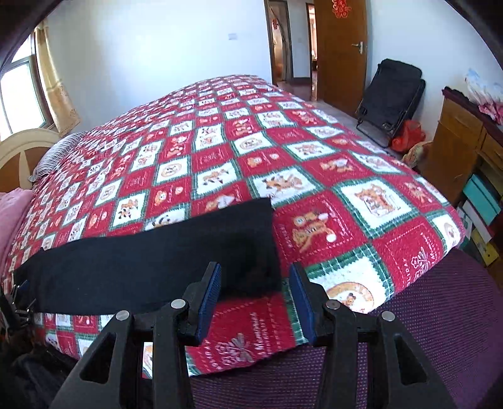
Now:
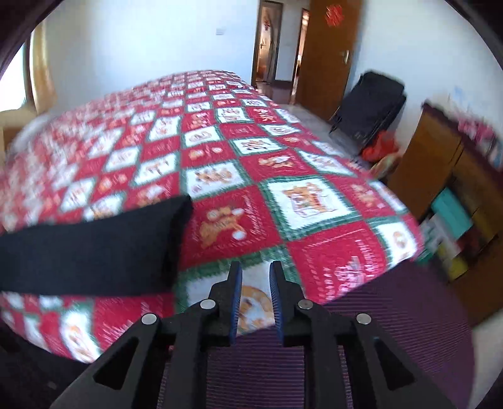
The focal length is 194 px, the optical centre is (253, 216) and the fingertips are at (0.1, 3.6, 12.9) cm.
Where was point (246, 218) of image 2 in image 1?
[333, 221]
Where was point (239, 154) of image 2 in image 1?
[299, 159]
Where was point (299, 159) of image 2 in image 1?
[355, 161]
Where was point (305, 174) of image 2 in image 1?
[366, 176]
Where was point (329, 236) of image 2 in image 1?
[401, 232]
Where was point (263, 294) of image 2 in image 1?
[363, 287]
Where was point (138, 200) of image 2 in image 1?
[207, 211]
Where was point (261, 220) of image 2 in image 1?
[345, 222]
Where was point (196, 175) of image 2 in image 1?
[264, 183]
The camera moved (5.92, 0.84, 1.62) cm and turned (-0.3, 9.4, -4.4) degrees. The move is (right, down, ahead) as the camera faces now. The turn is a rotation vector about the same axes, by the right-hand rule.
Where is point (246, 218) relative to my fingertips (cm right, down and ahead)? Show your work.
In image 1: (333, 221)
Lens distortion: too large to triangulate
Depth by eye ~ 19.5 cm
Right of the camera = (x - centre x) * depth / focal length = (246 - 253) * 19.5 / 194 = -0.7 cm
Down from the camera = (y - centre y) * depth / focal length = (218 - 216) * 19.5 / 194 = 0.2 cm
From the fingertips = (right, down, depth) - fingertips = (-0.7, 0.2, 19.5) - (0.1, 3.6, 12.9) = (-0.8, -3.4, 6.6) cm
Is that point where the fingertips would close? no
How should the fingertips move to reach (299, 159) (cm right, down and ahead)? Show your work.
In image 1: (355, 161)
Lens distortion: too large to triangulate
Depth by eye ~ 30.2 cm
Right of the camera ~ 7.5 cm
Down from the camera ~ -9.3 cm
From the fingertips = (right, down, depth) - fingertips = (7.5, -9.3, 30.2) - (0.1, 3.6, 12.9) = (7.4, -12.9, 17.3) cm
Is that point where the fingertips would close? no
